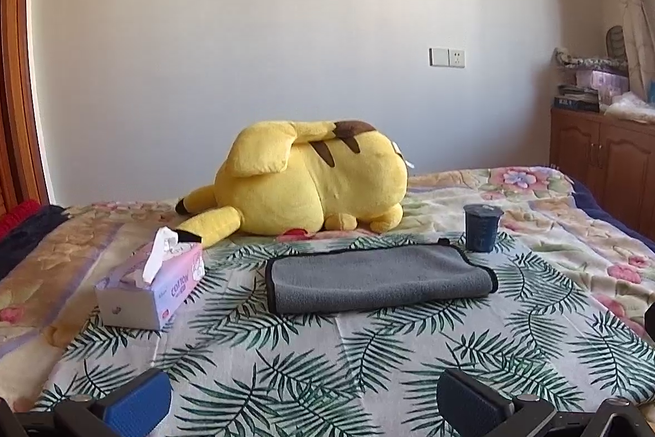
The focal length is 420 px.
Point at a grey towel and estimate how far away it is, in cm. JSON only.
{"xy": [418, 273], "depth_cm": 53.2}
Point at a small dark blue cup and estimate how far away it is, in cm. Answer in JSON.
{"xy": [483, 218], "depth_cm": 58.9}
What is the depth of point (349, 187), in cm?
76.3
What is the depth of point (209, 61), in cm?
151.1
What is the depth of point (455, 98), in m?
1.62
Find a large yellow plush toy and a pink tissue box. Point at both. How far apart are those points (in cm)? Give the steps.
Large yellow plush toy: pixel (285, 175), depth: about 73.2 cm
Pink tissue box: pixel (124, 306), depth: about 44.3 cm
Offset in the image plane: about 27.5 cm
Depth offset = 73.2 - 44.3 = 28.9 cm
Straight-line distance = sqrt(offset in the image plane^2 + depth offset^2) = sqrt(27.5^2 + 28.9^2) = 39.9 cm
